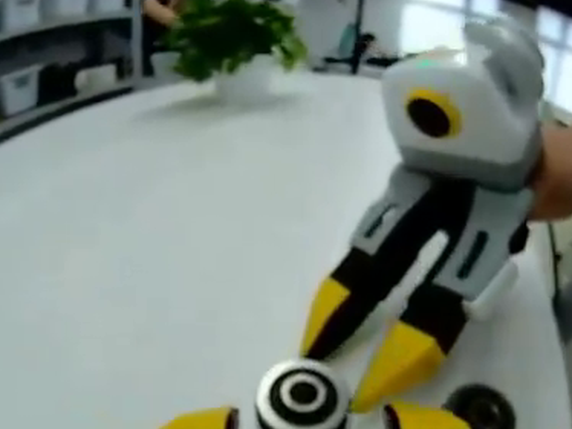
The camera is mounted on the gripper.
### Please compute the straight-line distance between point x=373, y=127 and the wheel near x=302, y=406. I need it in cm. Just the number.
58.9

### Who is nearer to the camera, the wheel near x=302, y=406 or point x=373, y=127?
wheel near x=302, y=406

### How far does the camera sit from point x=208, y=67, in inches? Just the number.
27.2

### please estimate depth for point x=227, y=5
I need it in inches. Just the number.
24.7

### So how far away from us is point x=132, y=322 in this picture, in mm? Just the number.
182

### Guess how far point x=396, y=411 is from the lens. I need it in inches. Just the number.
3.5

